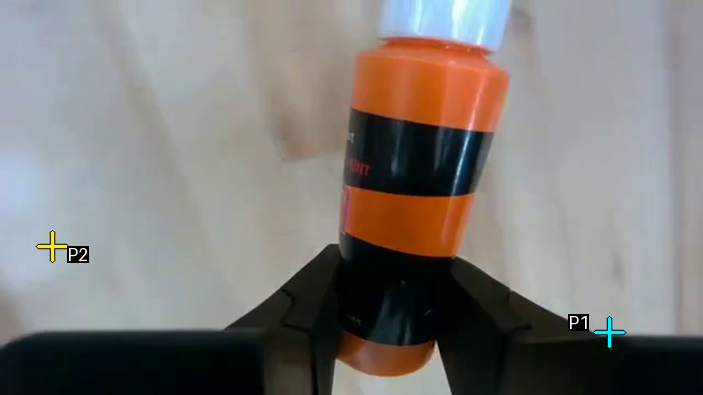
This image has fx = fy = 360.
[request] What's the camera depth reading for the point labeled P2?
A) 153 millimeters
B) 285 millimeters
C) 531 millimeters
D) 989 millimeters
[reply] A)
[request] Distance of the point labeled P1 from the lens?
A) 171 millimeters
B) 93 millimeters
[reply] A)
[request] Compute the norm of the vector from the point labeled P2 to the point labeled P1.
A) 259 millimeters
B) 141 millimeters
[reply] A)
